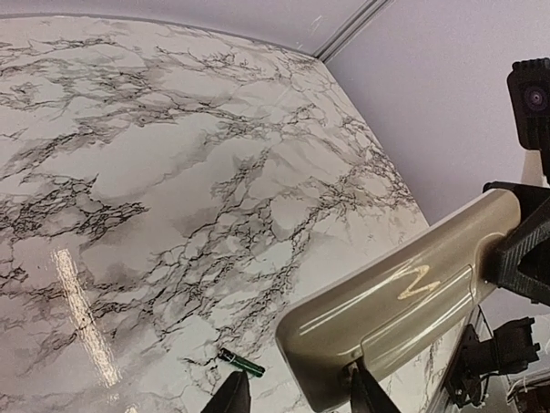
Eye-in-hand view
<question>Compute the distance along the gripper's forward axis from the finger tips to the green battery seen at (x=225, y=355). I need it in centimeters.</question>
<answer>Estimated 10.6 cm.</answer>
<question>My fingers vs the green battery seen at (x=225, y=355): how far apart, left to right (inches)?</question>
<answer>2.4 in to the left.</answer>
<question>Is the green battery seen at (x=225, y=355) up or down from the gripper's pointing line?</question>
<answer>You'd move down.</answer>
